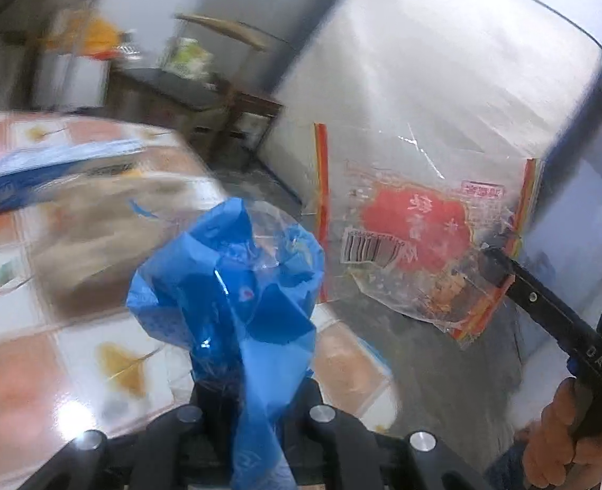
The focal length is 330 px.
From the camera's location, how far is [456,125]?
1.347 m

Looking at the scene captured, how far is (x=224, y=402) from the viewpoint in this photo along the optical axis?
0.076 meters

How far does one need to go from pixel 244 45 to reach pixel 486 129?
1.357 m

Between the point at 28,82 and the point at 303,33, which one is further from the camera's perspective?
the point at 303,33

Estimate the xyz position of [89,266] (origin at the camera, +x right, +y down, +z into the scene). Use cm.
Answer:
(-15.3, 1.3, 20.0)

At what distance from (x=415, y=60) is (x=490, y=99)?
43.4 cm

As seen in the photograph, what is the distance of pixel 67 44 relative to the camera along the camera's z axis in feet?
3.302

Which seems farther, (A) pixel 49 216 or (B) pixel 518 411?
(B) pixel 518 411

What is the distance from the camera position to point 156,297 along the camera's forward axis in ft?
0.280

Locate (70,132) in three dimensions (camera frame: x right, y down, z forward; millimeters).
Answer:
(-344, -185, 387)

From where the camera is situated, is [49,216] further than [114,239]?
Yes

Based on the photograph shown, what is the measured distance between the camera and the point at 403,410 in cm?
102.2

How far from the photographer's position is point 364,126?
1593 mm

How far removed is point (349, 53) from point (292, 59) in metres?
0.399

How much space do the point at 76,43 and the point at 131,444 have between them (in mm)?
968

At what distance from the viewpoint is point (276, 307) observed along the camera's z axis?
79mm

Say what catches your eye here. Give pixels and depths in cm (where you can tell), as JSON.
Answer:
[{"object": "blue box", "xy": [55, 176], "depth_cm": 26.0}, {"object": "tan bag", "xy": [97, 247], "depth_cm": 20.7}, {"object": "crumpled blue plastic bag", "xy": [235, 274]}]

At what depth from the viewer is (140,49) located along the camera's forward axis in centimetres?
162.1
